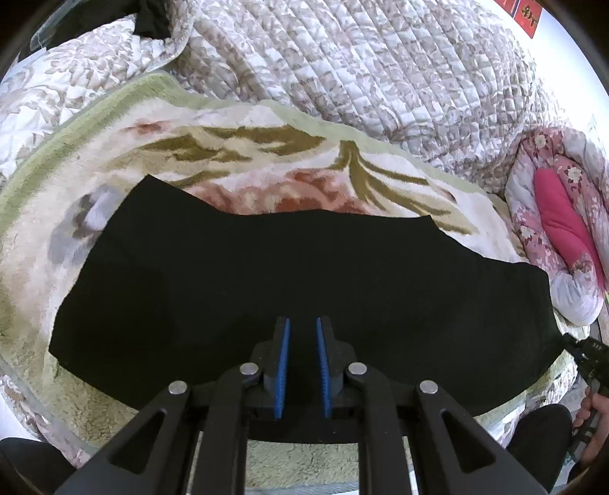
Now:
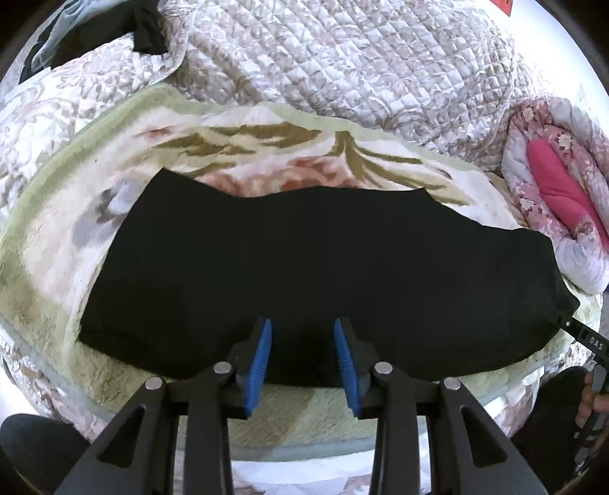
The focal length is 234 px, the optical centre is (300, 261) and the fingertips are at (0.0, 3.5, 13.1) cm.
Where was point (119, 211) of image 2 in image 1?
[96, 225]
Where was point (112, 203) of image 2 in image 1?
[89, 215]
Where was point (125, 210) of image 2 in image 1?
[101, 226]
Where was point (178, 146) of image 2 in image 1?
[167, 148]
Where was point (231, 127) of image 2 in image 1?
[228, 129]
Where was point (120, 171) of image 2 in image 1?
[102, 174]
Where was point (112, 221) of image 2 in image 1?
[88, 238]
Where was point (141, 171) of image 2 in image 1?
[123, 176]
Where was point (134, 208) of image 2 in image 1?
[111, 223]
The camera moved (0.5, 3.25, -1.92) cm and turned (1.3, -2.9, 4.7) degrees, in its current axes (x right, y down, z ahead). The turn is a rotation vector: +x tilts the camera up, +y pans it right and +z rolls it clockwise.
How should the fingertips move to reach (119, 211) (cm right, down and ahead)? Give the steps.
In image 1: (96, 225)
Lens distortion: too large to triangulate
Depth: about 15.5 cm
Right of the camera: about -15.8 cm
Down from the camera: about -4.4 cm
Offset = (right, down, depth) - fingertips = (-15.8, -4.4, 15.5) - (0.0, 3.5, 13.1) = (-15.8, -7.9, 2.4) cm
Is that point where the fingertips would close? no
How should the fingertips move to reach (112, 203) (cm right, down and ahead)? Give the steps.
In image 1: (89, 215)
Lens distortion: too large to triangulate
Depth: about 15.9 cm
Right of the camera: about -17.4 cm
Down from the camera: about -5.3 cm
Offset = (right, down, depth) - fingertips = (-17.4, -5.3, 15.9) - (0.0, 3.5, 13.1) = (-17.4, -8.8, 2.8) cm
Is that point where the fingertips would close? no
